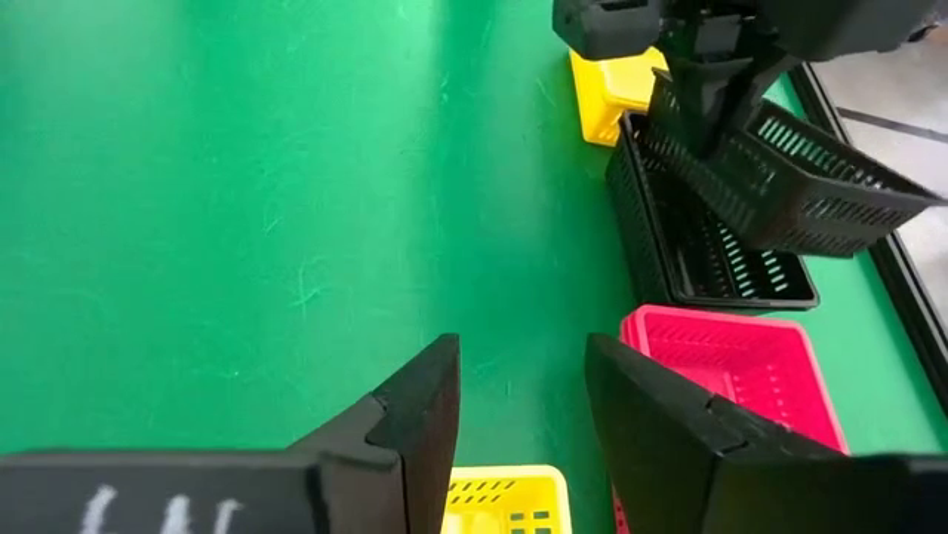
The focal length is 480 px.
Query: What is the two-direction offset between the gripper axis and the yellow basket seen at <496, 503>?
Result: left 1 millimeter, then down 135 millimeters
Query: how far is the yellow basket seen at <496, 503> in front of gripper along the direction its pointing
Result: 84 millimeters
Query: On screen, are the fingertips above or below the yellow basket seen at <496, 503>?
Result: above
